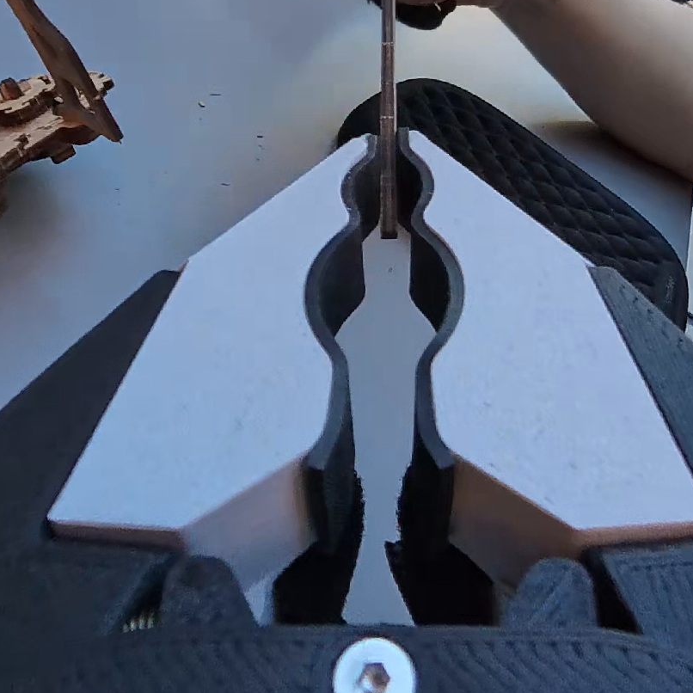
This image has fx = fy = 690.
<question>How much farther away does the thin wooden strip at <388, 90> sit than the point at <248, 366>?</question>
<answer>About 0.067 m further away.</answer>
<question>From where this photo was taken, how far away is the point at <377, 664>?</question>
<answer>0.058 m from the camera.</answer>
<question>how much farther is the point at <530, 109> compared to the point at <100, 248></question>
<answer>About 0.213 m further away.</answer>
<question>the depth at the point at <103, 430>?</question>
<answer>Around 0.079 m.</answer>
<question>does the camera sit more than 0.4 m from the point at <75, 184>
(yes/no)</question>
<answer>No.</answer>
<question>Kindly provide the distance between the point at <229, 181> and the thin wooden strip at <388, 90>.</question>
<answer>Somewhere around 0.122 m.</answer>
<question>The point at <229, 181> — depth?</question>
<answer>It's about 0.260 m away.</answer>
